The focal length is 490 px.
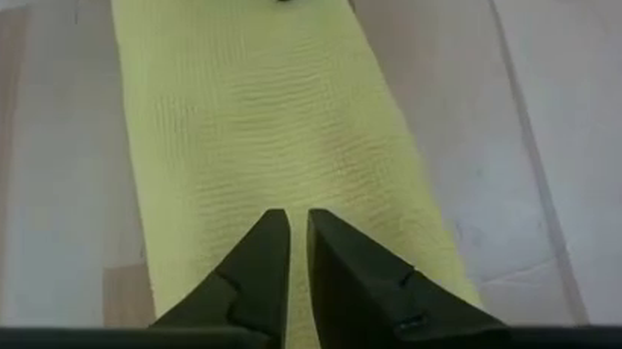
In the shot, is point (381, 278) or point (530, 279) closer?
point (381, 278)

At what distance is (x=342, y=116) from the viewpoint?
0.440ft

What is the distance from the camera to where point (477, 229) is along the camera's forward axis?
147 mm

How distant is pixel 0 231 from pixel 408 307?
141 mm

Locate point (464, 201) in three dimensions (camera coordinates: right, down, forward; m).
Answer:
(0.043, 0.007, 0.149)

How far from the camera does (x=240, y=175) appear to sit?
12.7 cm

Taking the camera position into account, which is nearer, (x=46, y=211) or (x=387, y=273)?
(x=387, y=273)

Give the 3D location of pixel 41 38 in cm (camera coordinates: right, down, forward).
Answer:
(-9.8, -4.9, 16.7)

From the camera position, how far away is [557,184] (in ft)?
0.490

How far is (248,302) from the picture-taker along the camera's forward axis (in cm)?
6.5

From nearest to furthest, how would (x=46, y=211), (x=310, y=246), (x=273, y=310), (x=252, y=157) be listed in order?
(x=273, y=310)
(x=310, y=246)
(x=252, y=157)
(x=46, y=211)

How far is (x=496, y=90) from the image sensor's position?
15.6 centimetres

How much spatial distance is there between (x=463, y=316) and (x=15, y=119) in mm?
158

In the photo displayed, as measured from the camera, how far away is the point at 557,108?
0.154 metres

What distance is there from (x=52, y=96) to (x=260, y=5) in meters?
0.080

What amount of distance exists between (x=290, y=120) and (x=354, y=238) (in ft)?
0.166

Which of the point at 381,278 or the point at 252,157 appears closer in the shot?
the point at 381,278

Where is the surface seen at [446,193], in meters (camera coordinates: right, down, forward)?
(0.039, 0.005, 0.150)

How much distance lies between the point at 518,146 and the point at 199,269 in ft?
0.321

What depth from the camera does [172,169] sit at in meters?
0.127

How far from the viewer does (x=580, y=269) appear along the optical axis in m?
0.144

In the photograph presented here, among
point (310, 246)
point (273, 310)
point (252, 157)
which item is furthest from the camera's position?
point (252, 157)

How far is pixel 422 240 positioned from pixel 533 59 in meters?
0.072
